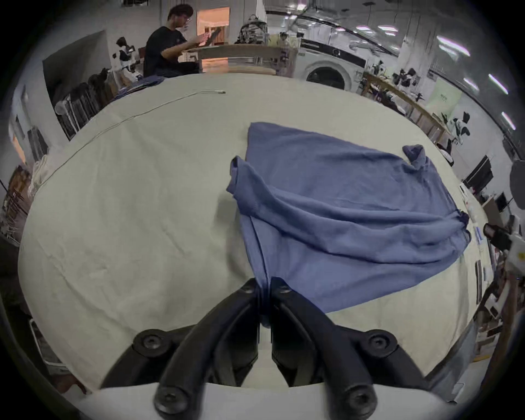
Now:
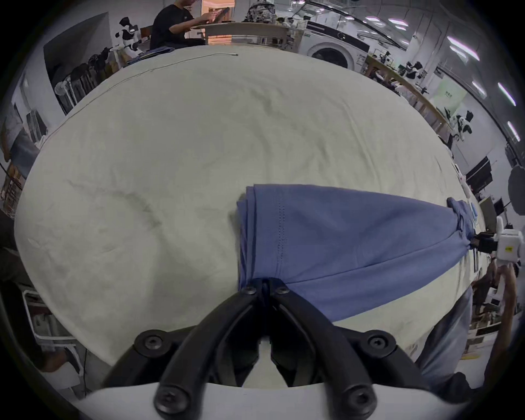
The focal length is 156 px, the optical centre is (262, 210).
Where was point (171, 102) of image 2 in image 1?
[142, 190]
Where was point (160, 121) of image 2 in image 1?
[132, 224]
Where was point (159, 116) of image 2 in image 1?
[131, 214]
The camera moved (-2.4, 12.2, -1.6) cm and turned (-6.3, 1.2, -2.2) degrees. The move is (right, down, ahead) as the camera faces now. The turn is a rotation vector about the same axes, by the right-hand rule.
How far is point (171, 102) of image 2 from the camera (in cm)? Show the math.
Match in image 1: (142, 190)
Lens distortion: too large to triangulate
Depth ≈ 18.5 cm
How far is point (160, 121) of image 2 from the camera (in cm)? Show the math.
Match in image 1: (132, 224)
Lens distortion: too large to triangulate
Depth ≈ 16.7 cm
